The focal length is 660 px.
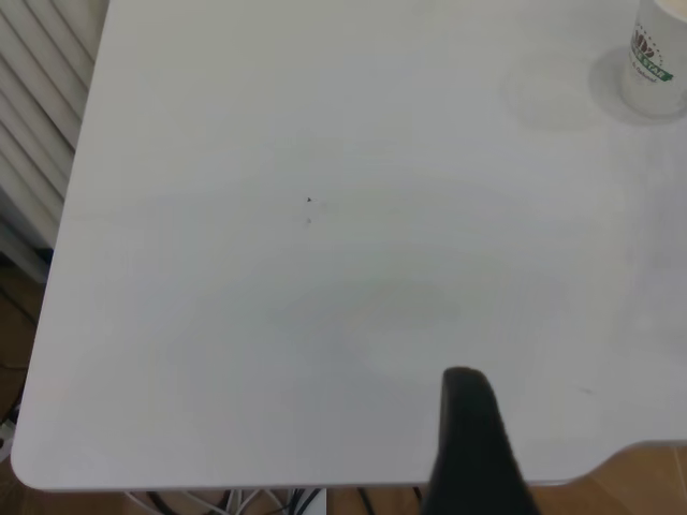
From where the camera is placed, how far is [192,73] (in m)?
0.620

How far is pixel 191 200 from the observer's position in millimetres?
557

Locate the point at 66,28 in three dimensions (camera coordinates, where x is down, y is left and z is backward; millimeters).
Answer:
(-271, 325, -758)

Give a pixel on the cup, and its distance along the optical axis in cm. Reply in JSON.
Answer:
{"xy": [657, 64], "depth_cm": 52.3}

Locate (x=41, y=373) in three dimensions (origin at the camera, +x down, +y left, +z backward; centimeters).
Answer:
(8.1, 23.1, -49.6)

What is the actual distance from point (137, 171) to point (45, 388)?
7.74 inches

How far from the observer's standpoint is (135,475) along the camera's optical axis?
45.8cm

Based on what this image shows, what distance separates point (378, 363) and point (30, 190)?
700 millimetres

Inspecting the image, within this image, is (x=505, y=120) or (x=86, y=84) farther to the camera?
(x=86, y=84)

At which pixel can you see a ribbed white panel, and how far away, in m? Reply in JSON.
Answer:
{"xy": [35, 128], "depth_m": 0.852}

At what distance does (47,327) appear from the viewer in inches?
20.18

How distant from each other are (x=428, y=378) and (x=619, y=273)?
0.169 m

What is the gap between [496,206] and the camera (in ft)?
1.764

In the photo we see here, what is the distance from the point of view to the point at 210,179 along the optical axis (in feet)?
1.856

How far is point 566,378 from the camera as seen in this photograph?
1.550ft

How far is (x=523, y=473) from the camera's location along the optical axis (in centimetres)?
44.6

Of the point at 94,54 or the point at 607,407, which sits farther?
the point at 94,54

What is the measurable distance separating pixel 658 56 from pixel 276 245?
333mm

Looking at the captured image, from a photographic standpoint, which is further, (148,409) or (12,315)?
(12,315)
